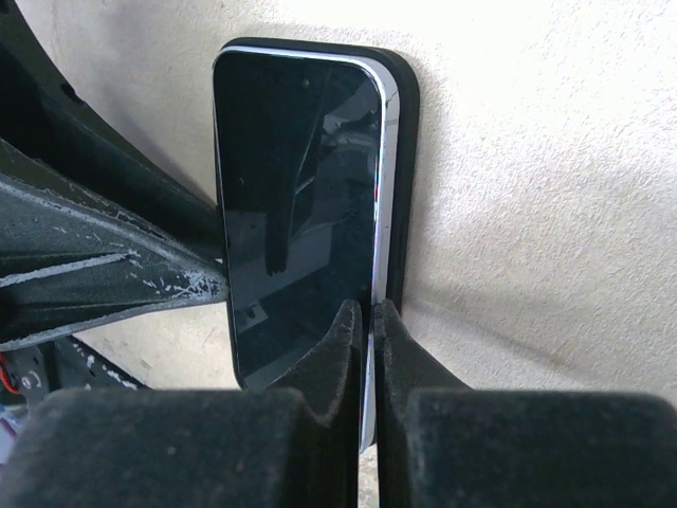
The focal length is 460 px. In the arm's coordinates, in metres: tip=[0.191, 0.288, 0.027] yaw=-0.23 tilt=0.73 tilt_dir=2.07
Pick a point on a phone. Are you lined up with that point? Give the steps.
Phone: pixel (316, 105)
Where the gripper would land, going straight down: (395, 287)
Error right in the picture ≈ -0.016 m
Error up in the picture ≈ 0.062 m
Picture right, in the arm's axes = (cos(yaw), sin(yaw)) = (cos(-0.23), sin(-0.23)) = (0.974, -0.228)
Picture up, in the arm's axes = (-sin(yaw), cos(yaw)) = (0.228, 0.974)
Move = error right · picture right + error up · picture up = -0.016 · (0.974, -0.228) + 0.062 · (0.228, 0.974) = (-0.001, 0.064) m
Goal = tip + move = (0.191, 0.288) + (-0.001, 0.064) = (0.190, 0.352) m
Distance to move = √((-0.001)² + 0.064²) = 0.064 m
Lined up (within 0.02 m)? 0.064 ≥ 0.02, so no
